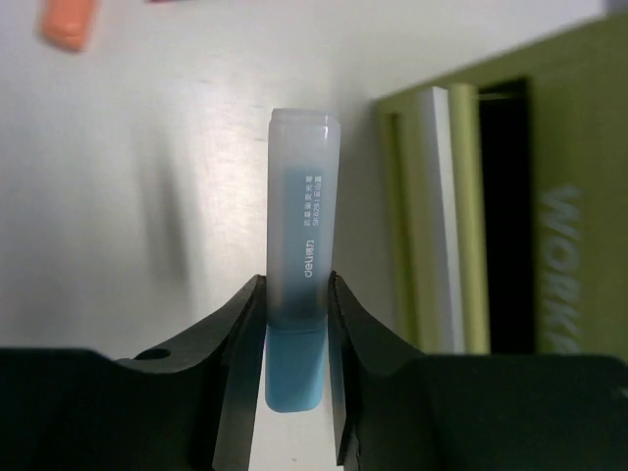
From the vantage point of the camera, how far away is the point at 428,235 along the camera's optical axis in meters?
0.207

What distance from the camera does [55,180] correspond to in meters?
0.239

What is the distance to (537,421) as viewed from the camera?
0.030 metres

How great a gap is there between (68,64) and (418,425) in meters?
0.286

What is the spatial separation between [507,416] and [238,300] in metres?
0.091

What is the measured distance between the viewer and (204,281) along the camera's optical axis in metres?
0.284

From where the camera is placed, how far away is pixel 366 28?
0.310 metres

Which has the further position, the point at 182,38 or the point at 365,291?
the point at 365,291

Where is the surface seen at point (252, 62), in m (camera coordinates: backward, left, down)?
(-0.278, 0.045, -0.130)

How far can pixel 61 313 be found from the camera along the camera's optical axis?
249 mm

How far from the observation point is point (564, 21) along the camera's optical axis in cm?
39.7

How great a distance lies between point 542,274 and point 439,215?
69 millimetres

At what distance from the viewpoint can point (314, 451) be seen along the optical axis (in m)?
0.340

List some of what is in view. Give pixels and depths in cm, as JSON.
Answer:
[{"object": "blue bar", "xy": [301, 196], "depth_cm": 12.9}, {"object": "green box", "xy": [574, 137], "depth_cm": 17.7}]

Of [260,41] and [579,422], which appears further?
[260,41]

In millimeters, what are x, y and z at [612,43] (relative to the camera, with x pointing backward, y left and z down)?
(-156, -122, -81)

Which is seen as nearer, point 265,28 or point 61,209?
point 61,209

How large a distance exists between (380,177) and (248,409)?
26.2 centimetres
